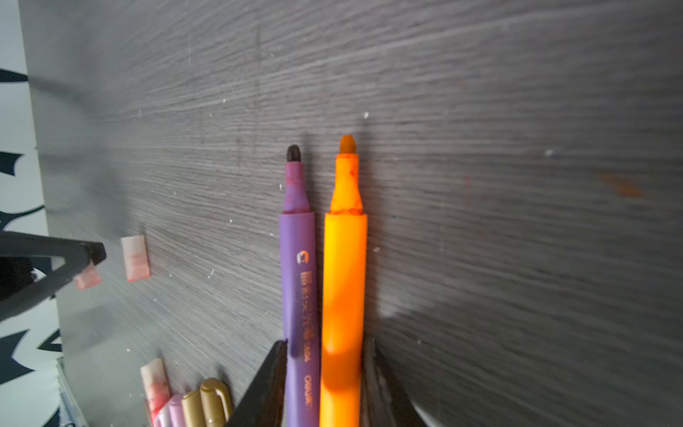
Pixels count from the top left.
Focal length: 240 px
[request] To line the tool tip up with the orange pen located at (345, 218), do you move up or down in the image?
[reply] up
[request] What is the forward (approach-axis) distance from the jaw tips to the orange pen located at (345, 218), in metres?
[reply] 0.012
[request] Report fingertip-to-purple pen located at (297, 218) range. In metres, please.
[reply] 0.050
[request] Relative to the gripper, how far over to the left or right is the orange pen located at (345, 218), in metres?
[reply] 0.007 right
